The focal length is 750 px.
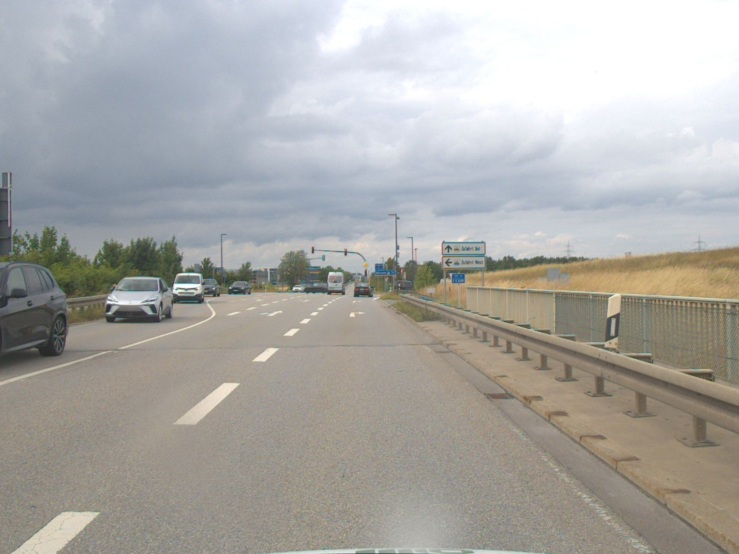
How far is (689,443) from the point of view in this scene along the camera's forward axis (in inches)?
252

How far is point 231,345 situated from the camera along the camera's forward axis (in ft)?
58.3

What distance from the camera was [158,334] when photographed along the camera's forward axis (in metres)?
21.2

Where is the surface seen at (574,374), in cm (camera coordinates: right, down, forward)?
(287, 130, 1042)

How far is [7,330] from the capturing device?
39.9 ft

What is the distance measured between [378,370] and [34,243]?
4297 centimetres

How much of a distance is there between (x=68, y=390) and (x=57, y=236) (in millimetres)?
43795

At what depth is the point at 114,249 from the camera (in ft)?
226

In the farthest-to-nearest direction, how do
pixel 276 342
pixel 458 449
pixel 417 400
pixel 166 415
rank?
pixel 276 342 > pixel 417 400 > pixel 166 415 > pixel 458 449

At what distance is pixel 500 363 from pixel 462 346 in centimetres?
360

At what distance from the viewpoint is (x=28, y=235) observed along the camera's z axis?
4982 centimetres

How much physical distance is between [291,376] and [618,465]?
6689mm

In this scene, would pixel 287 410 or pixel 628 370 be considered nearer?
pixel 628 370

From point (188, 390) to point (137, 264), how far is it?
236 feet

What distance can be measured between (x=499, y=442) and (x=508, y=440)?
0.30 feet

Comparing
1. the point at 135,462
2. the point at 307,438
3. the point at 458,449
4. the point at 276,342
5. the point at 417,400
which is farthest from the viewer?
the point at 276,342

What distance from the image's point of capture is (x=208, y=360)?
14253mm

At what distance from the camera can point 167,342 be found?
18535mm

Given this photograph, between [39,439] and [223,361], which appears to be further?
[223,361]

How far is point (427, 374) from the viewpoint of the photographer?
12160 millimetres

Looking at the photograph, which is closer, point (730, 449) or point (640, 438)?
point (730, 449)

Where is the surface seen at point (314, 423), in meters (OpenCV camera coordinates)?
(-0.59, 1.49, 7.97)

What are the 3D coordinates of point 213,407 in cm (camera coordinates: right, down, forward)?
(-187, 149, 895)
